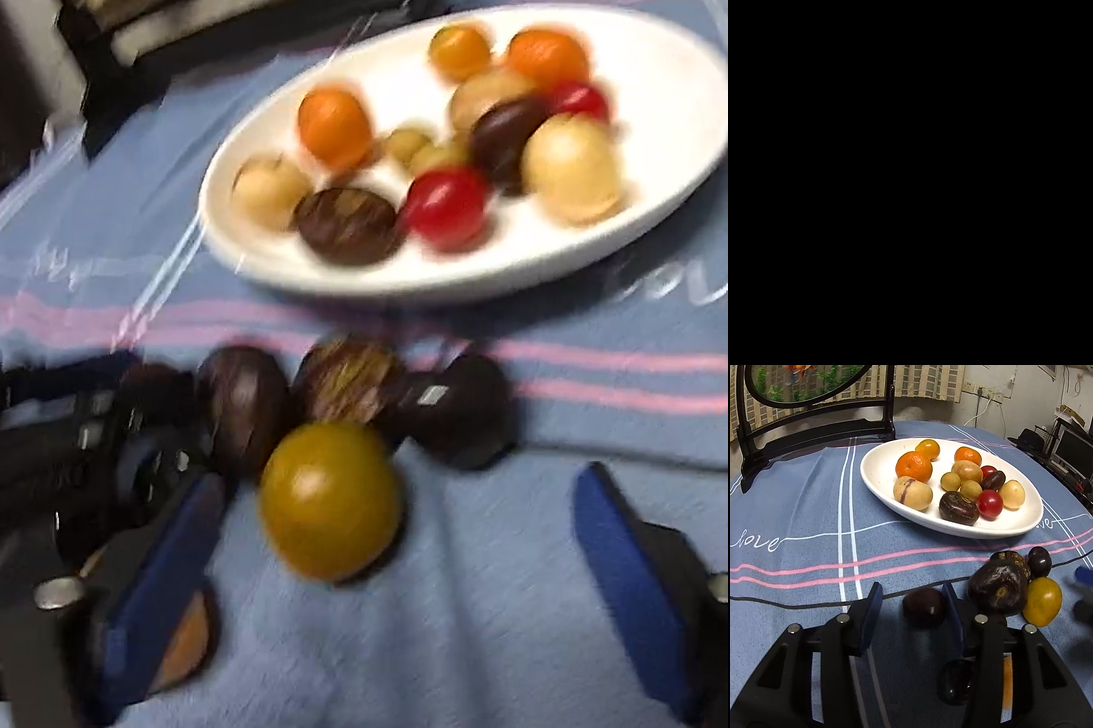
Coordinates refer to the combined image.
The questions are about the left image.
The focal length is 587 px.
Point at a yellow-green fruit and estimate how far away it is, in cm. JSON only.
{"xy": [330, 497], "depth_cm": 13.4}
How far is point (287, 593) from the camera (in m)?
0.150
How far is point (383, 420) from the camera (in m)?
0.166
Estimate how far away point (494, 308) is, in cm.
20.2
